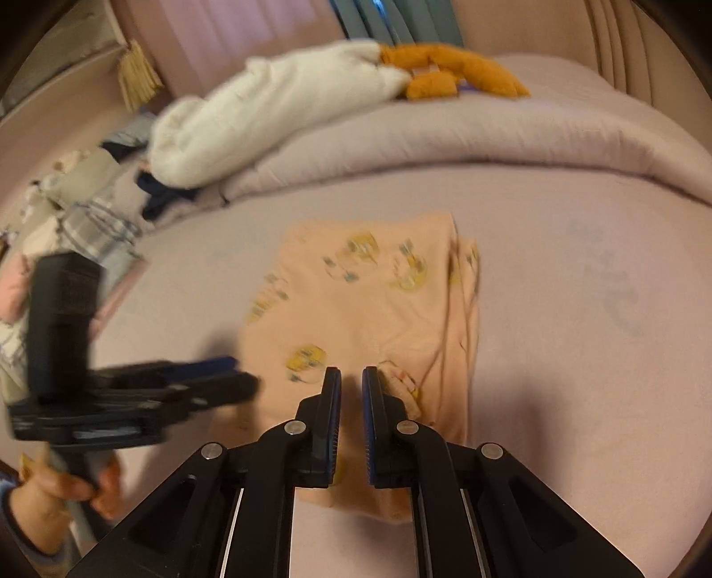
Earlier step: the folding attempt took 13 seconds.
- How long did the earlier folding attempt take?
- The earlier folding attempt took 13 seconds.
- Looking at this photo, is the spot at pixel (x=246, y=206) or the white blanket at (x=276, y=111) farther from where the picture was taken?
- the spot at pixel (x=246, y=206)
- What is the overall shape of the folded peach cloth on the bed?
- Roughly rectangular
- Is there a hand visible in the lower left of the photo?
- Yes, a hand is visible in the lower left.
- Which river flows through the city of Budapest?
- The Danube
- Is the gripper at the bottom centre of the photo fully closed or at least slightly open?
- It is slightly open, with a narrow gap between its jaws.
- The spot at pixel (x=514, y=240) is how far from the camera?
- approximately 23.0 centimetres
